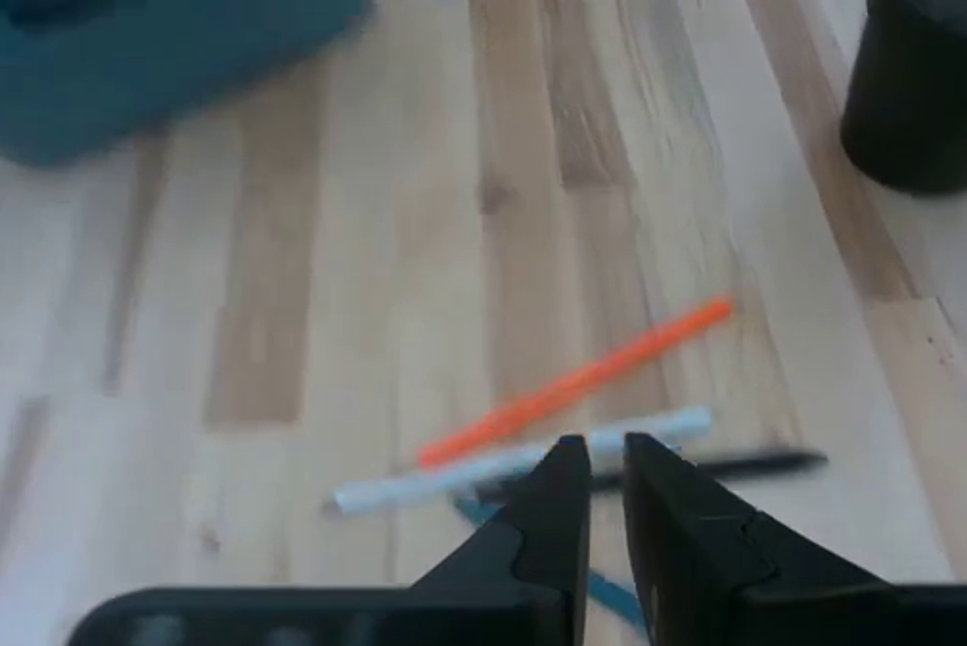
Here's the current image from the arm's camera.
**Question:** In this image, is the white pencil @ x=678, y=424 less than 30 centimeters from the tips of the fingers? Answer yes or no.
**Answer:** Yes.

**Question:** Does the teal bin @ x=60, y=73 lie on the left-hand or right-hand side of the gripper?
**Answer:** Should be left.

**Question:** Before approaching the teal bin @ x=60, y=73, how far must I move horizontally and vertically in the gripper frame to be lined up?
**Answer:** In gripper coordinates, pointing the fingers straight at the teal bin @ x=60, y=73 calls for a shift of 25.1 centimeters left and 7.6 centimeters up.

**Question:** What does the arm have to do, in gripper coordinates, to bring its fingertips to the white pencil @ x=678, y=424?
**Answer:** You'd move 4.7 centimeters right, 7.1 centimeters down and 14.7 centimeters forward.

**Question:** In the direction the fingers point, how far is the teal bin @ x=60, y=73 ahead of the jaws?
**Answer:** About 23.6 centimeters along the axis.

